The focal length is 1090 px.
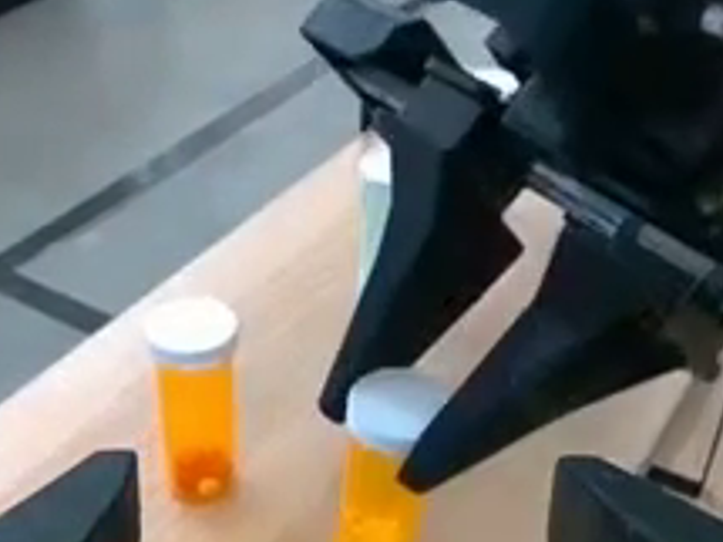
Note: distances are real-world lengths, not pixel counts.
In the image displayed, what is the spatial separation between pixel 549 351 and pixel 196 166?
2322 millimetres

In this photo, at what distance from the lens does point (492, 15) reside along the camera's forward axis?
0.242 metres

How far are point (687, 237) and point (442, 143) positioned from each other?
2.72 inches

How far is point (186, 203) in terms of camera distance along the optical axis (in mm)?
2406

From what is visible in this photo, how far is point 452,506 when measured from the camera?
0.334m

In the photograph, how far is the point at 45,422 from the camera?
359 millimetres

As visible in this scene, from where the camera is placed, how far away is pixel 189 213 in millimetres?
2365

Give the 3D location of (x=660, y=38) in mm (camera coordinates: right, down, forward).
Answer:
(66, -51, 251)

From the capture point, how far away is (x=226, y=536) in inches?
12.62

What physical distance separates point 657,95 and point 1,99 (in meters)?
2.774

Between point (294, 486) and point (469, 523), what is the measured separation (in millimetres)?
55

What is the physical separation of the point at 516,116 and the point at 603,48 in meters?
0.044

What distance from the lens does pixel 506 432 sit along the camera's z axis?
282 mm

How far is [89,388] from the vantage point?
376 millimetres

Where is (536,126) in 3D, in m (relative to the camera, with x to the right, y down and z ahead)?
(0.044, -0.037, 0.287)

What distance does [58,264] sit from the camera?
7.170 feet

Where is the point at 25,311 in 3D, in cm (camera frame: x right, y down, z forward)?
(-64.7, 7.7, 204.5)

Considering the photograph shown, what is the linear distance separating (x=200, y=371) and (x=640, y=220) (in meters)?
0.124
